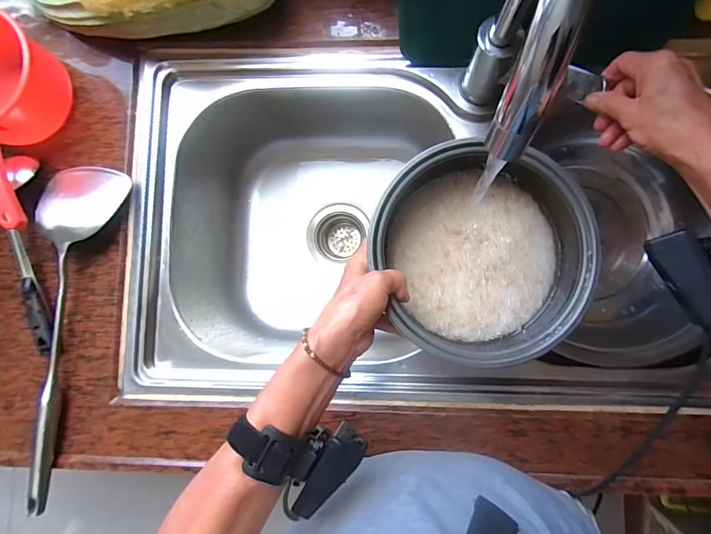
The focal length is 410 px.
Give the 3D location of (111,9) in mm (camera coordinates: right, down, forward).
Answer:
(-249, -267, 431)

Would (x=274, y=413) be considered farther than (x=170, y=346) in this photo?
No

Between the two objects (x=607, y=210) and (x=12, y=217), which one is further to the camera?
(x=607, y=210)

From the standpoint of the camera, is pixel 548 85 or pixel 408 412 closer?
pixel 548 85

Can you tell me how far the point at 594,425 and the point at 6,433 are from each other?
2.197 feet

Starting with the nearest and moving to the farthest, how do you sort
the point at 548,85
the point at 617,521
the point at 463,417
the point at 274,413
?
the point at 548,85
the point at 274,413
the point at 463,417
the point at 617,521

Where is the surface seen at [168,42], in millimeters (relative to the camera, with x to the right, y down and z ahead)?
(-228, -279, 512)

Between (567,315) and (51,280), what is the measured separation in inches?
22.80

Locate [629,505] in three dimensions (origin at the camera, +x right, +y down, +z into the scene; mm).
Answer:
(776, 669, 1126)

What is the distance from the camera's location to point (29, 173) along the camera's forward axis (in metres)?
0.508

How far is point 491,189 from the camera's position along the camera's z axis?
1.405ft

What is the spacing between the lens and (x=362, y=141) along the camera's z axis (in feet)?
2.177

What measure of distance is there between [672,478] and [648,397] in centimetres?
8.1

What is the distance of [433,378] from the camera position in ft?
1.563

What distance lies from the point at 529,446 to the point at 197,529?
32.3 centimetres

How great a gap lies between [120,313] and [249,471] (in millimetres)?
303

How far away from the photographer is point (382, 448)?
46.0 centimetres

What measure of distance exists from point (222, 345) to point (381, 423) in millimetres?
231

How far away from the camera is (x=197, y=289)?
592 mm

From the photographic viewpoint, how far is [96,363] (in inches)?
20.42

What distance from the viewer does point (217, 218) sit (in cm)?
64.0

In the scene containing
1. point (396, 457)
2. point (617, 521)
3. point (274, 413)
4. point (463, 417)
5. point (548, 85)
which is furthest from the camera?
point (617, 521)

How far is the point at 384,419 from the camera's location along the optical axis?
1.515ft
